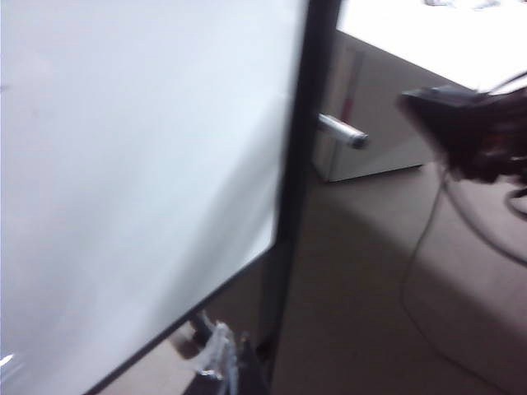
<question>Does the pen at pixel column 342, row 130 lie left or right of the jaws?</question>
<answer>Right.</answer>
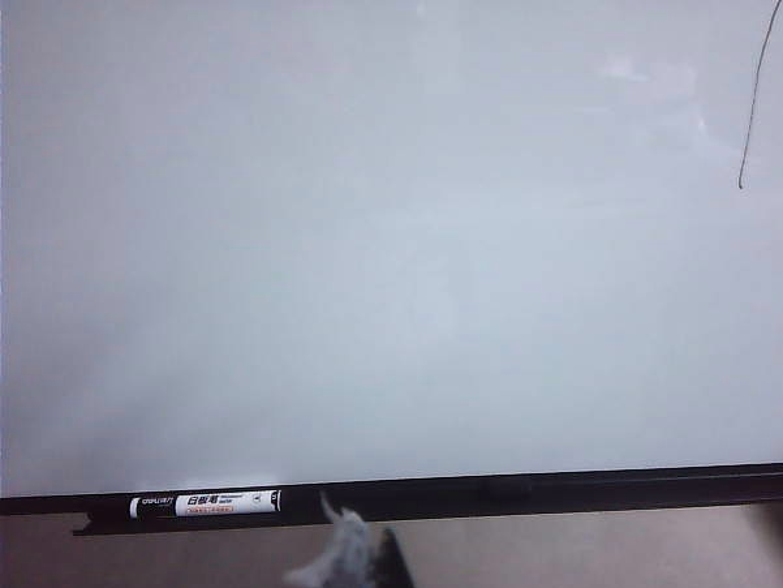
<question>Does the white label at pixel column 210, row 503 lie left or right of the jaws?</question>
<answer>Left.</answer>
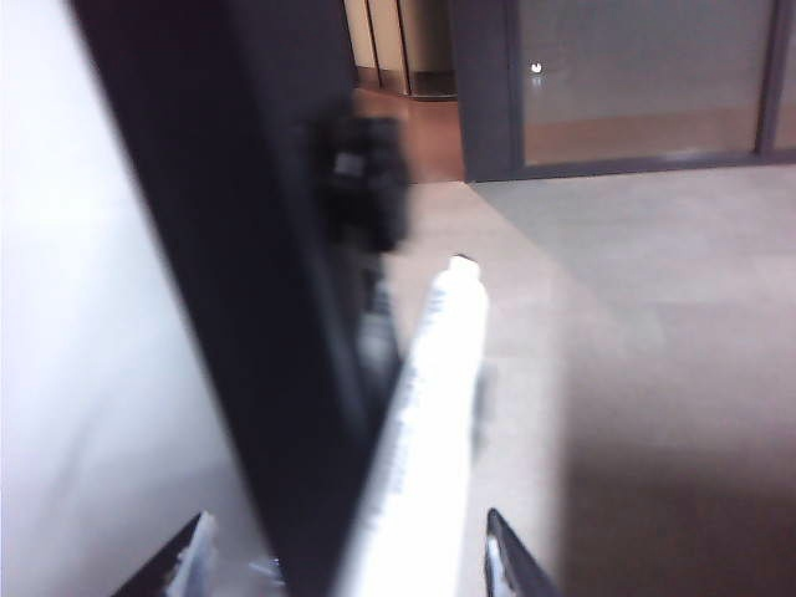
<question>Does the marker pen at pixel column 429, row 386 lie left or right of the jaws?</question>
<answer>Right.</answer>
